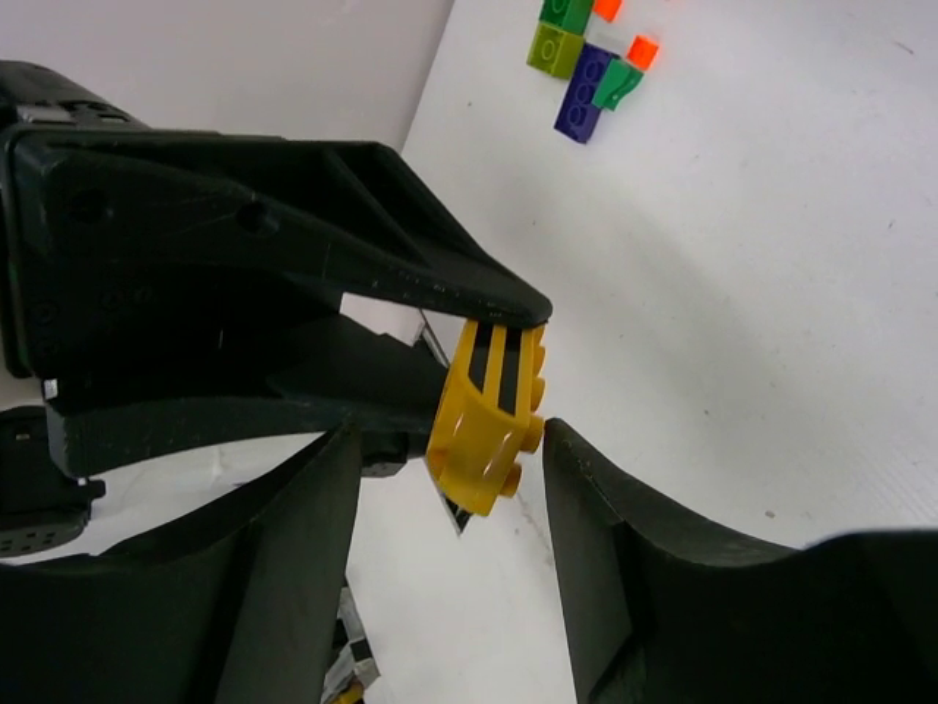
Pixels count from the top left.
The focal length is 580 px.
How far must the arm move sideways so the gripper is aligned with the lime-green brick near 554,47?
A: right 3 in
B: left 3 in
A
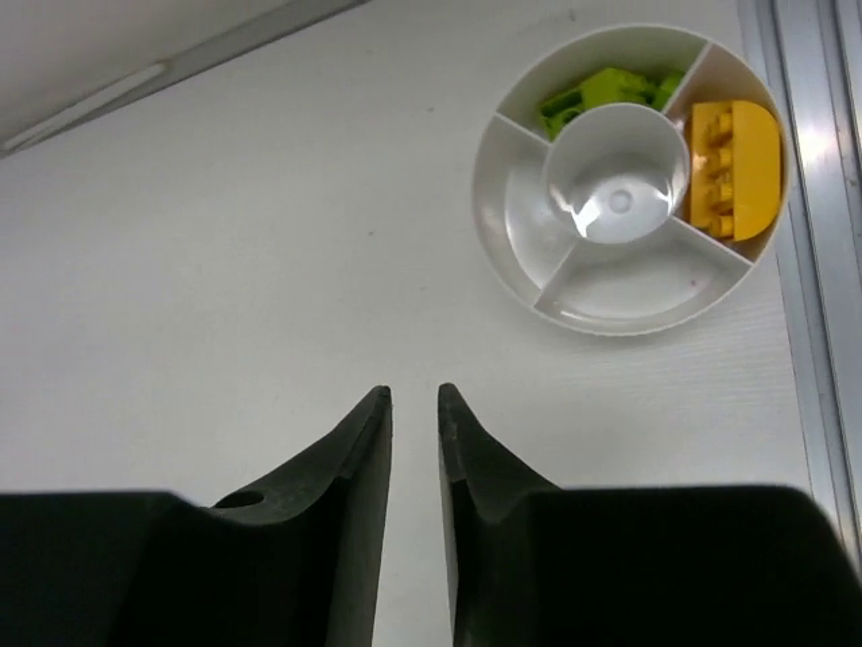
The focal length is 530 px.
How far must the arm move sideways so the gripper is aligned with the white cup near 617,167?
A: right 5 in
B: left 5 in
A
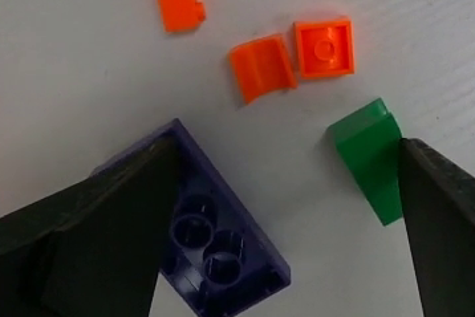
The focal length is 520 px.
How far must the arm move sideways so the gripper is aligned with the green brick near 368,137?
A: right 1 in
B: left 1 in
A
